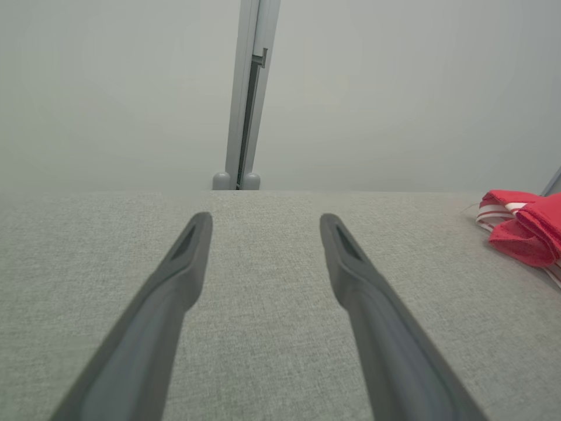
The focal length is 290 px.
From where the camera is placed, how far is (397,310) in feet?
0.225

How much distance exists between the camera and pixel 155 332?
0.213 ft

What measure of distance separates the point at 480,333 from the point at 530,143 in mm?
927

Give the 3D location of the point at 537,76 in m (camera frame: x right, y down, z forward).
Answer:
(0.670, -0.348, 0.726)

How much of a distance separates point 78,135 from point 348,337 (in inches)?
23.85

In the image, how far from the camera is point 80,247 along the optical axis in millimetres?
228

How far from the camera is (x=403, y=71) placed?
63.5 centimetres

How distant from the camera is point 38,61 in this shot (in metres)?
0.457

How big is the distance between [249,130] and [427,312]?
51.0cm

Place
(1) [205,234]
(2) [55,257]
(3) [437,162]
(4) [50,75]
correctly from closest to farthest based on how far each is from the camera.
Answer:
1. (1) [205,234]
2. (2) [55,257]
3. (4) [50,75]
4. (3) [437,162]

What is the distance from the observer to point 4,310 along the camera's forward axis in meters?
0.170

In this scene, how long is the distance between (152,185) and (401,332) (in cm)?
65.3

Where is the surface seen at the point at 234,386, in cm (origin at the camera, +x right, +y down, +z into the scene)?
(-2.6, 9.6, 15.8)

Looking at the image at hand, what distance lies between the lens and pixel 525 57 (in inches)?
27.03

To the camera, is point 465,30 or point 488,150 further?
point 488,150

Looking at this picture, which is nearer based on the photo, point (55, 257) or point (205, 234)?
point (205, 234)

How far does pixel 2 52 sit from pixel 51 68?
7.4 cm

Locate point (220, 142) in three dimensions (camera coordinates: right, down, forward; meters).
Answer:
(-0.132, -0.148, 0.623)

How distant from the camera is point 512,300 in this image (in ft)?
0.830

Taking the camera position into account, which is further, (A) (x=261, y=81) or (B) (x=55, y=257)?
(A) (x=261, y=81)

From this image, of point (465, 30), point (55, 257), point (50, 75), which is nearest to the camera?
point (55, 257)

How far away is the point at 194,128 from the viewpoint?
1.941 feet

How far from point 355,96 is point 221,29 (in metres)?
0.316
